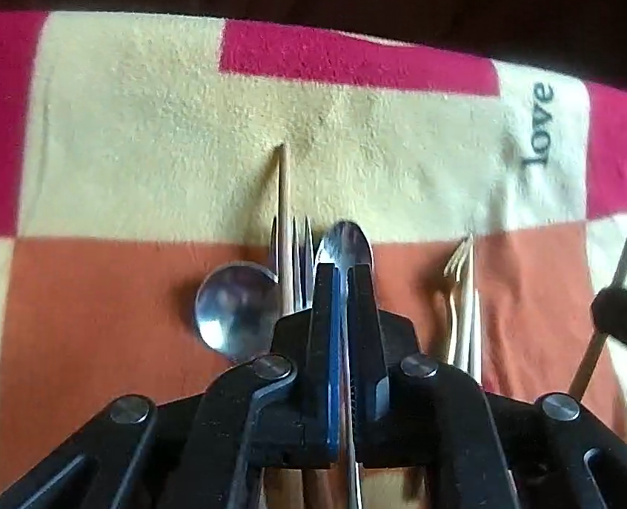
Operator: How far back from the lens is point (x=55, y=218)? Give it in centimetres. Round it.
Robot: Close to 20 centimetres.
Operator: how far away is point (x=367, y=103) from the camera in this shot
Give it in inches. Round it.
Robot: About 9 inches from the camera.
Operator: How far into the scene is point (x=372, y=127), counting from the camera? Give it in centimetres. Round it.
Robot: About 23 centimetres.
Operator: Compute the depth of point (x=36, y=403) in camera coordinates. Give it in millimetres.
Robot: I'd estimate 169 millimetres.
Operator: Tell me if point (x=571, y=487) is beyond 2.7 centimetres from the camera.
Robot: Yes
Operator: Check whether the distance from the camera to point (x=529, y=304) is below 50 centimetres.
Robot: Yes
